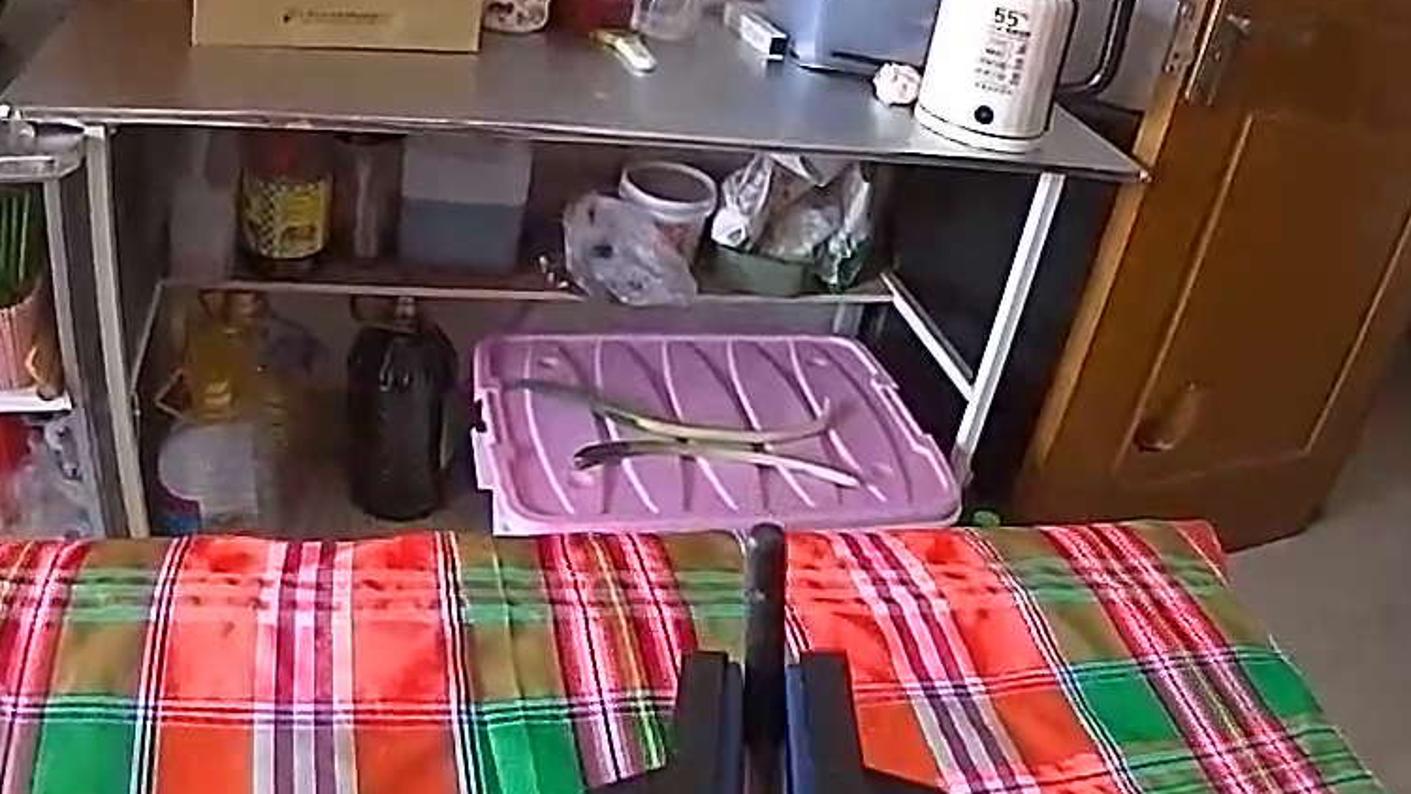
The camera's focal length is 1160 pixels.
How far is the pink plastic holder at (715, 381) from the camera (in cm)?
141.3
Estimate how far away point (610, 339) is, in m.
1.489
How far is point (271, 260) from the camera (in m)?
1.331
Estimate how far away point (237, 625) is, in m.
0.470
